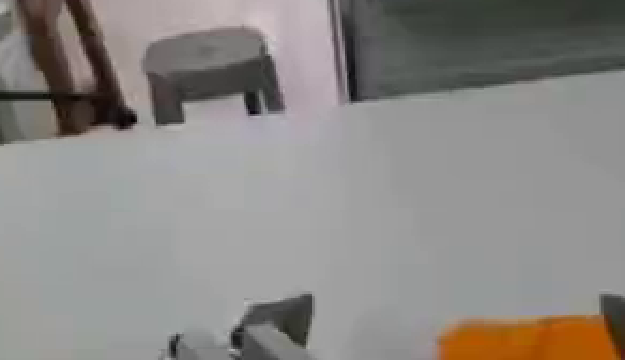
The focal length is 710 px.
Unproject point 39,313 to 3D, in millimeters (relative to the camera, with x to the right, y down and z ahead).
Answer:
(-111, 54, 315)

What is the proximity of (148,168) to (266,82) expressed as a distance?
3.428 feet

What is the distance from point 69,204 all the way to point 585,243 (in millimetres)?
260

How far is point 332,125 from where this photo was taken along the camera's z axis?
0.43 meters

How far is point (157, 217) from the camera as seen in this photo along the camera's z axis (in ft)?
1.20

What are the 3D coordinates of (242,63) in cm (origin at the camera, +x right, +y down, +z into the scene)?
(-13.2, -23.1, 141.4)

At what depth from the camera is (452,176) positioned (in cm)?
36.3

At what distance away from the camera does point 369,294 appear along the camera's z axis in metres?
0.29

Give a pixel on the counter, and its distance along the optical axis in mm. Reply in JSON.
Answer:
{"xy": [54, 268], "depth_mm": 341}

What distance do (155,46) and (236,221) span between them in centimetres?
129.5

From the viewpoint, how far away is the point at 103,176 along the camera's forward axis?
1.352 ft

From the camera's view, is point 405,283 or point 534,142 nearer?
point 405,283

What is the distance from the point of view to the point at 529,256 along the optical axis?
0.30m

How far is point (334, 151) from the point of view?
1.321 feet

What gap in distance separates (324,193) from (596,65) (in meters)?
1.32

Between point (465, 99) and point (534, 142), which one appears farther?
point (465, 99)

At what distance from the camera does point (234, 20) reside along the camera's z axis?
1.72 meters
